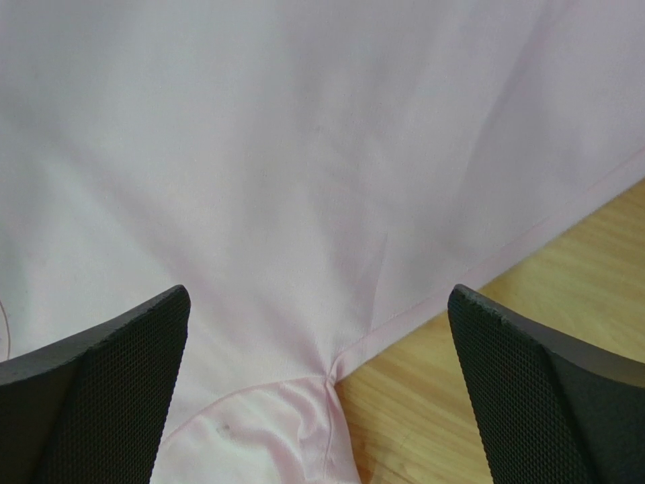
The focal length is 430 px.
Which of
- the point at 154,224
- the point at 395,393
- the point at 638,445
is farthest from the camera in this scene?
the point at 154,224

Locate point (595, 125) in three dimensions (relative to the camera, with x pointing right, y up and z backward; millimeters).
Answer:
(119, 51, -187)

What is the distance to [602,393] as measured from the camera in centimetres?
6.8

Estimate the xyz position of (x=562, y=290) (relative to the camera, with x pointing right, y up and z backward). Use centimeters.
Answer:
(11.3, -2.3, -20.3)

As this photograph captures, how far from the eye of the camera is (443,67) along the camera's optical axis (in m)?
0.202

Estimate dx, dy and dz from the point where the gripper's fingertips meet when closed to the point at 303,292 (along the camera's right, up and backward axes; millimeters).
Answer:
(-10, -11, -95)

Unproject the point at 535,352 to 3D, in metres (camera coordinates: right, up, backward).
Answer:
(0.044, -0.023, -0.088)

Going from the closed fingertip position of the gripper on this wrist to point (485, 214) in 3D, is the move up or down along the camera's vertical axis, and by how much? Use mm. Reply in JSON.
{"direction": "up", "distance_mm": 30}

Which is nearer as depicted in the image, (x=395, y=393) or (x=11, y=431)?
(x=11, y=431)

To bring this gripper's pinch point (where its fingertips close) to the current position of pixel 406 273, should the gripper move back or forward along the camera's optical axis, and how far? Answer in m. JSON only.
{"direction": "forward", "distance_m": 0.075}

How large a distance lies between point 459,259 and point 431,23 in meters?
0.113

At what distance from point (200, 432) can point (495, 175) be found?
0.240m

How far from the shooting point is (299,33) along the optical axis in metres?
0.220

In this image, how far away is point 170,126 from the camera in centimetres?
25.3

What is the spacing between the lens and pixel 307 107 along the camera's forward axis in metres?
0.225

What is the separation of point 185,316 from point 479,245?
0.142m

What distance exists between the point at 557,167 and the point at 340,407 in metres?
0.170

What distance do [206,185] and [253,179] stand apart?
0.031 m

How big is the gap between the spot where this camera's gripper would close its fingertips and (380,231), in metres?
0.084

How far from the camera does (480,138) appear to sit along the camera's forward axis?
0.203m

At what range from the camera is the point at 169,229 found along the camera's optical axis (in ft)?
0.869

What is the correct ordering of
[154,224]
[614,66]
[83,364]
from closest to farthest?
[83,364]
[614,66]
[154,224]

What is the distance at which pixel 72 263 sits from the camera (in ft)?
0.966

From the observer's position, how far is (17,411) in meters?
0.066

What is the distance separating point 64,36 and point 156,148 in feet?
0.306

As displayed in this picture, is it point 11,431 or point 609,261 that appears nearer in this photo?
point 11,431

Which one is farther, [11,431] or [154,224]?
[154,224]
